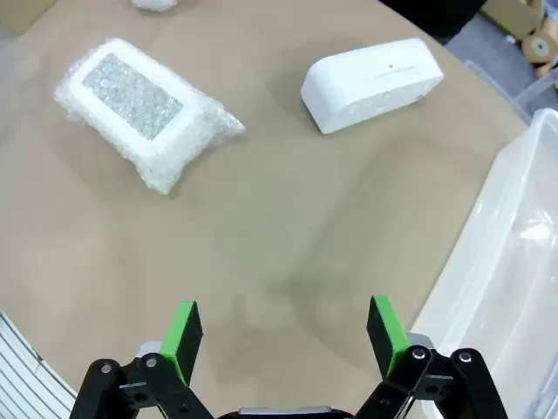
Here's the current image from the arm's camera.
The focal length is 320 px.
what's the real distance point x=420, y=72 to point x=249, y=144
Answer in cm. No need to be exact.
18 cm
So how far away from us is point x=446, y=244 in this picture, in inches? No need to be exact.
12 in
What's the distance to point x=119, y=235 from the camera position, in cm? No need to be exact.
27 cm
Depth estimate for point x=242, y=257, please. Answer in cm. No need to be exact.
28 cm
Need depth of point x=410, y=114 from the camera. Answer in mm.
323 mm
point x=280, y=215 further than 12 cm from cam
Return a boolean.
true
